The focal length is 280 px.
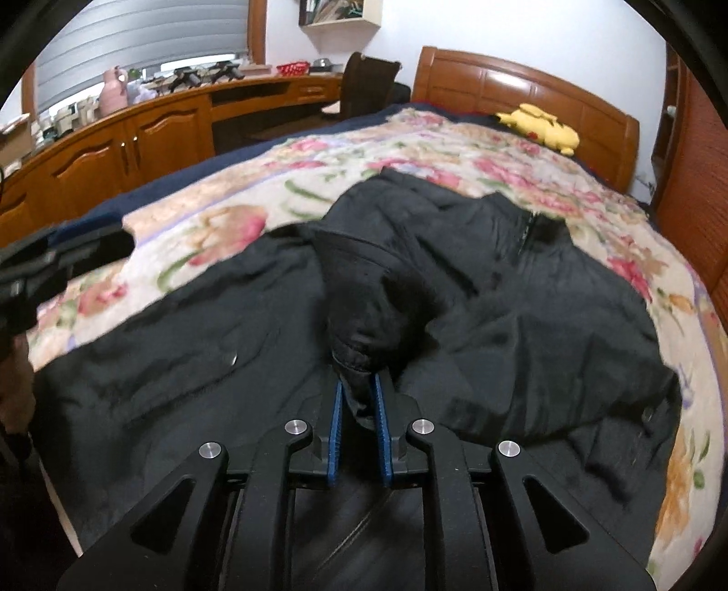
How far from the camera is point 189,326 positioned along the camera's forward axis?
215mm

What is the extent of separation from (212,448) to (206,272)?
232mm

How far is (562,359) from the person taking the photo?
166 mm

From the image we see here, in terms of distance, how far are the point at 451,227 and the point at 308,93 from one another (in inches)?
60.18

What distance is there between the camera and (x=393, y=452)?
0.229ft

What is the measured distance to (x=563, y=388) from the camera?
0.512 feet

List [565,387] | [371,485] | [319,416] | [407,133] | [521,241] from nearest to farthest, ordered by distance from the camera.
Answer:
[319,416], [371,485], [565,387], [521,241], [407,133]

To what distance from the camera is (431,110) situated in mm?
1235

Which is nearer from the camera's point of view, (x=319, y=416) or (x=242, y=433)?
(x=319, y=416)

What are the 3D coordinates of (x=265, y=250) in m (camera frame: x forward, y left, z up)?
(0.292, 0.099, 0.055)

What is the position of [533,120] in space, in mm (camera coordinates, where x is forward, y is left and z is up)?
(994, -910, 929)

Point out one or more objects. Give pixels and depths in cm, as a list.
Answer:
- yellow plush toy [542, 125]: 97.7 cm
- sleeve cuff [360, 350]: 11.4 cm
- carved wooden headboard [501, 87]: 110.7 cm

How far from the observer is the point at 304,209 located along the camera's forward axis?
400mm

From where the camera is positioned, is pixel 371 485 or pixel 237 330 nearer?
pixel 371 485

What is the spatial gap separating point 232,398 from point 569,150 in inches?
63.91

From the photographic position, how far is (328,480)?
0.064 metres

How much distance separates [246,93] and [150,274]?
1270 mm

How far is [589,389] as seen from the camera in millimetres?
150
